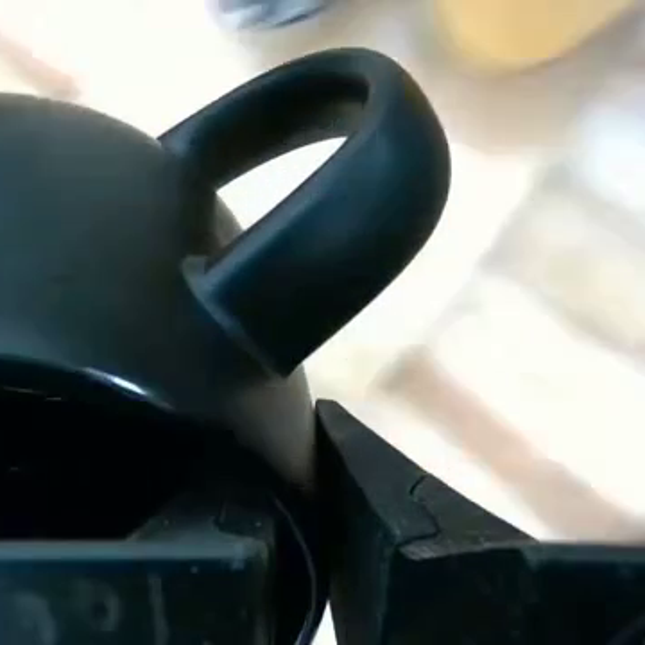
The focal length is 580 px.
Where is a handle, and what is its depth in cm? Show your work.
Location: (298, 275)
Edge pixels: (192, 284), (416, 86)
Size in pixels = sqrt((416 - 192)**2 + (284 - 86)**2) = 299 px
Real size ~ 4.5 cm
Distance = focal length * real size / size in pixels = 580 * 4.5 / 299 = 8.7 cm
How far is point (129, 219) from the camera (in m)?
0.083
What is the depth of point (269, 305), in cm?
8.2
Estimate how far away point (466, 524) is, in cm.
6.2
